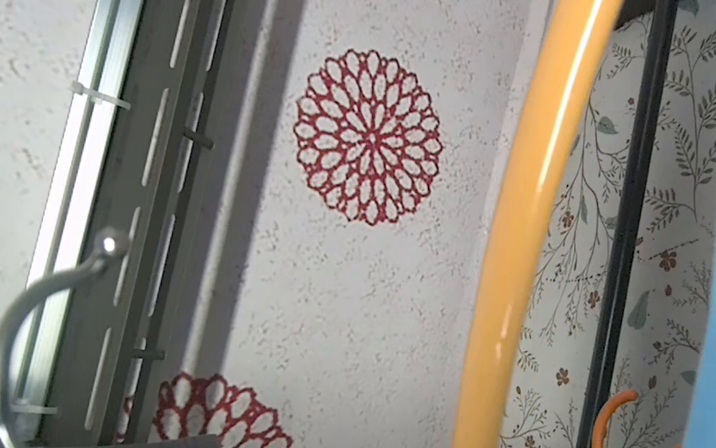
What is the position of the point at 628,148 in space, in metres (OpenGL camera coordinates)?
(0.248, 0.065, -0.513)

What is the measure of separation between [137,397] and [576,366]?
35.4 cm

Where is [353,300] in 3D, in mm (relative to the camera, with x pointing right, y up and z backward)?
(-3, -76, -613)

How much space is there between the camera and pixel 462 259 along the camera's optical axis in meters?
0.654

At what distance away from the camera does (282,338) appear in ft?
1.937

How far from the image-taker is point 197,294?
0.563 metres

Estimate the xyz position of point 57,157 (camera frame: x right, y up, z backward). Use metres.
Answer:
(-0.221, 0.043, -0.508)

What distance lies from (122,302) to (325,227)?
212 mm

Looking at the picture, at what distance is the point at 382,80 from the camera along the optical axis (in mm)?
622

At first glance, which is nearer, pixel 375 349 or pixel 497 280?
pixel 497 280

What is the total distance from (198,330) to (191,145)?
0.175 metres

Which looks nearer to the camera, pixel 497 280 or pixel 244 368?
pixel 497 280

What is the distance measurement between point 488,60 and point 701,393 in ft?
2.030

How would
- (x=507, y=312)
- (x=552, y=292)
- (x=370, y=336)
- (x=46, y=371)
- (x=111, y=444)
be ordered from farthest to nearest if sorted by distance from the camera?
(x=370, y=336) → (x=552, y=292) → (x=46, y=371) → (x=111, y=444) → (x=507, y=312)

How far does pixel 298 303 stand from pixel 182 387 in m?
0.123

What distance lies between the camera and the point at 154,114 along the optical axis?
0.493 m

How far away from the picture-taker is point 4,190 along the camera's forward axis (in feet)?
1.669

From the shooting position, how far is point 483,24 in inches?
26.02

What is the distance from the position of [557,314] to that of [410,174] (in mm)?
207

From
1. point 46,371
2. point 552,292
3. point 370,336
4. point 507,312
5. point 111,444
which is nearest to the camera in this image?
point 507,312

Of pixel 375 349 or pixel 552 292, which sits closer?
pixel 552 292

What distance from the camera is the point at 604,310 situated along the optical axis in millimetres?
475

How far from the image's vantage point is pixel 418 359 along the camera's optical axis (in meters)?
0.638
